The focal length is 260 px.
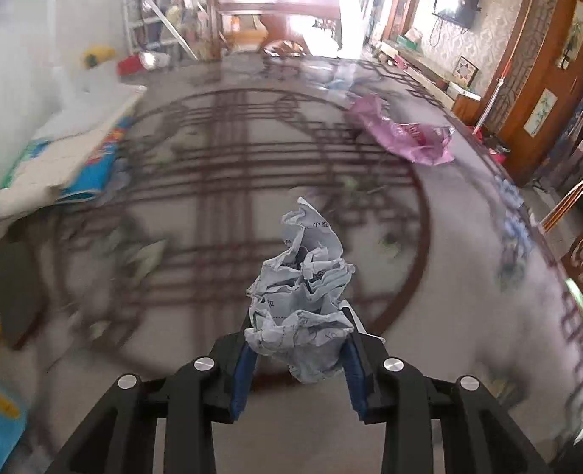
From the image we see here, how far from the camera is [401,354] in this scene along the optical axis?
6.49 inches

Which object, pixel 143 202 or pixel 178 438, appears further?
pixel 143 202

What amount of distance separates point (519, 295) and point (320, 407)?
24.2 cm

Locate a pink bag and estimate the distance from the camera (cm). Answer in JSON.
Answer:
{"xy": [409, 138], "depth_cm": 28.2}

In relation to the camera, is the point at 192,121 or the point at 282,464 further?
the point at 192,121

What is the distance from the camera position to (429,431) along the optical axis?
0.144 feet

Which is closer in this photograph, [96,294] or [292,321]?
[292,321]

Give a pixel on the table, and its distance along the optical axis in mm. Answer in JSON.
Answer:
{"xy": [256, 433], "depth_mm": 129}

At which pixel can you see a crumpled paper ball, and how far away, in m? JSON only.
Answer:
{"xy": [301, 293], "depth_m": 0.101}

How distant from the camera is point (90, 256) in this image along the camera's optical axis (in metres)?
0.189

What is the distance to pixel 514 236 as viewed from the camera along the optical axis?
24.7cm

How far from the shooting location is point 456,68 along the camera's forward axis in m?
2.017

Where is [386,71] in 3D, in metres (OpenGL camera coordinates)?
(0.234, 0.420, -0.531)

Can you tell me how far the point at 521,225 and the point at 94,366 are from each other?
504mm

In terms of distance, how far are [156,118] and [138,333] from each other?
0.310 meters

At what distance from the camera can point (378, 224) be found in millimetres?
233

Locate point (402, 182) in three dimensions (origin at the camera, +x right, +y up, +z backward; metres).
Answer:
(0.125, 0.063, -0.273)

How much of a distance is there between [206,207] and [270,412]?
0.578ft

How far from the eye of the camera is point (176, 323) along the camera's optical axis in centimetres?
16.7

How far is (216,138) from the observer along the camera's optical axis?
29.2 centimetres
